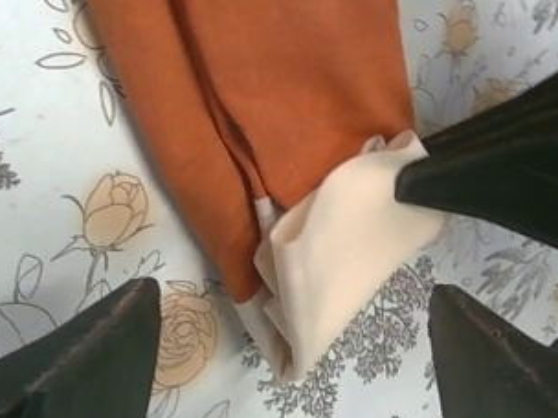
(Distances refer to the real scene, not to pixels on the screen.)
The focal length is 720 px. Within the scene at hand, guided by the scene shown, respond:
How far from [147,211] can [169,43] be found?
0.042m

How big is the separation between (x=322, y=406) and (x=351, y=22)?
11.9cm

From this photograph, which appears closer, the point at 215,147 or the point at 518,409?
the point at 518,409

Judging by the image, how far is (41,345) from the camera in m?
0.106

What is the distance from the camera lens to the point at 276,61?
18.4cm

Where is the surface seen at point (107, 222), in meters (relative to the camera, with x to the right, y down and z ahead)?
(-0.041, 0.003, 0.174)

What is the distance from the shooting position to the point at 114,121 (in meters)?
0.172

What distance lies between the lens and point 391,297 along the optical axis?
24.5cm

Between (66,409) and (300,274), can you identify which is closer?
(66,409)

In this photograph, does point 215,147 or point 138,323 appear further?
point 215,147

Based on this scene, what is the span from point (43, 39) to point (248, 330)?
92 millimetres

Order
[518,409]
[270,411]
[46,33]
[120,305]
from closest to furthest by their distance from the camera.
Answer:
[518,409] < [120,305] < [46,33] < [270,411]

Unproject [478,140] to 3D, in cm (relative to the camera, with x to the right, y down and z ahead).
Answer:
(5.7, -1.9, 20.3)

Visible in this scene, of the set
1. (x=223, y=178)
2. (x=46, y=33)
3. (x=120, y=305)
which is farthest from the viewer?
(x=223, y=178)

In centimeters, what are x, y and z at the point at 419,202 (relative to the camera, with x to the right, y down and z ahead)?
(4.3, -0.2, 21.7)

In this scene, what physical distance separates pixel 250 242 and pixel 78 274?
45mm

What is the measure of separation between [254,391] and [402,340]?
0.065 meters

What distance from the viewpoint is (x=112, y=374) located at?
11.7 cm

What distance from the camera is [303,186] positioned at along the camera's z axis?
19.5 centimetres

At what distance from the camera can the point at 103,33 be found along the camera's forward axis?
16.2 cm

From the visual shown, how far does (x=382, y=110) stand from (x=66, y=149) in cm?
9.1

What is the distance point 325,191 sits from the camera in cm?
19.6

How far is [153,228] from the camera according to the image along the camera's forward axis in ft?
0.597
